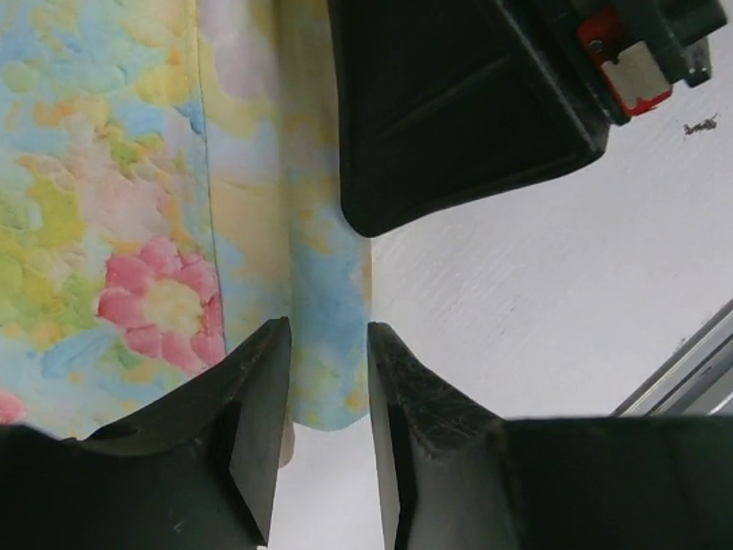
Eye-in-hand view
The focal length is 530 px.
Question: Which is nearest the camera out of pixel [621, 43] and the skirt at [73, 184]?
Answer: Pixel [621, 43].

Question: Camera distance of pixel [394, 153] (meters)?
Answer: About 0.124 meters.

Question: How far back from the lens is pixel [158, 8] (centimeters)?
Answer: About 13.2 centimeters.

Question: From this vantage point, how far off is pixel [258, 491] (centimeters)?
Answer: About 9.9 centimeters.

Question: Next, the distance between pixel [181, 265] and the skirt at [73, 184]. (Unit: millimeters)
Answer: About 38 millimeters.

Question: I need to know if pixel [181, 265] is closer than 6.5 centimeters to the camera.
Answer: No.

